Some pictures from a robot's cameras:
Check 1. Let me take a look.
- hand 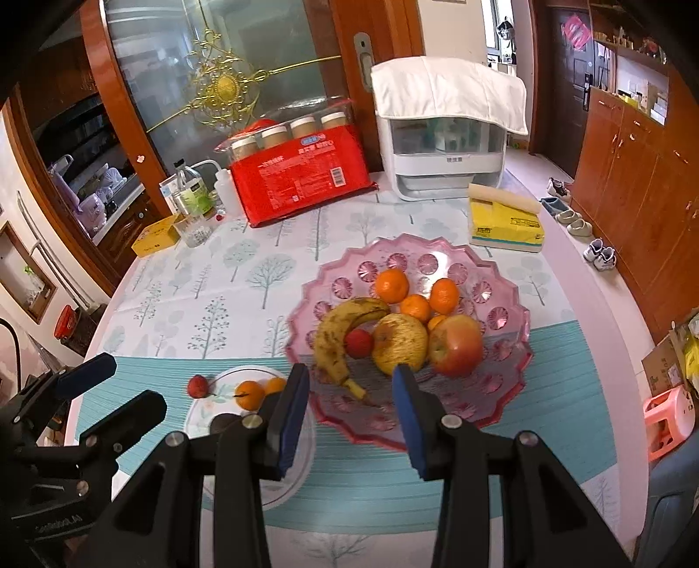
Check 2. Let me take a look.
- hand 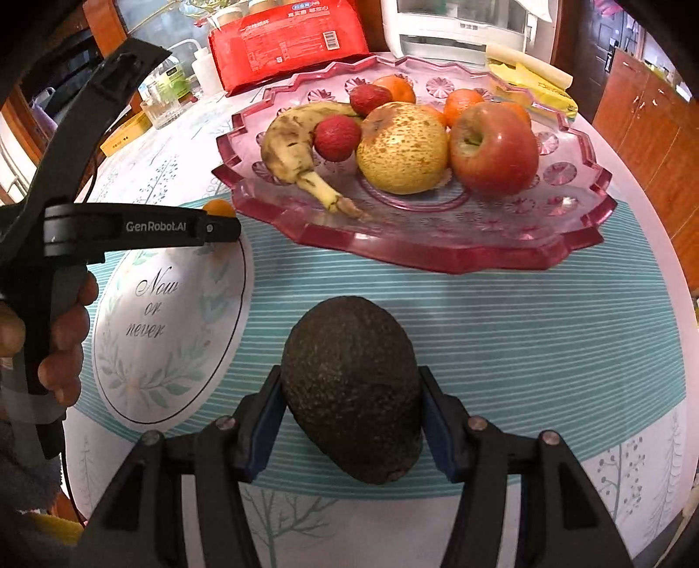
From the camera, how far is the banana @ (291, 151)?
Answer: 13.6 cm
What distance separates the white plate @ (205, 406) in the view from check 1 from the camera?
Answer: 32.4 cm
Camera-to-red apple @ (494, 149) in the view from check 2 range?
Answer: 11.8 cm
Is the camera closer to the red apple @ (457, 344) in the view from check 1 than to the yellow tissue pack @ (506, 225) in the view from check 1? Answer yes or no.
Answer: yes
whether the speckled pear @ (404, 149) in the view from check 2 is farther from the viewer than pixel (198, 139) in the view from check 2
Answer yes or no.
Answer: no
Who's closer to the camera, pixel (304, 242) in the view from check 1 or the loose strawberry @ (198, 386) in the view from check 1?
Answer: the loose strawberry @ (198, 386) in the view from check 1
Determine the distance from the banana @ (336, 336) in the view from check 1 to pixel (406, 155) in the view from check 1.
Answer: 35.7 cm
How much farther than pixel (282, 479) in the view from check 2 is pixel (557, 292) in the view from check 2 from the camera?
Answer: 2.4 cm
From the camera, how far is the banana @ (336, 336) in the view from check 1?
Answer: 29.1 cm
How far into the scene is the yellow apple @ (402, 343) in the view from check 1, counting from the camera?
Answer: 27.3 cm
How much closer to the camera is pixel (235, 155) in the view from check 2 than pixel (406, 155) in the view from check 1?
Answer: 29.8 cm
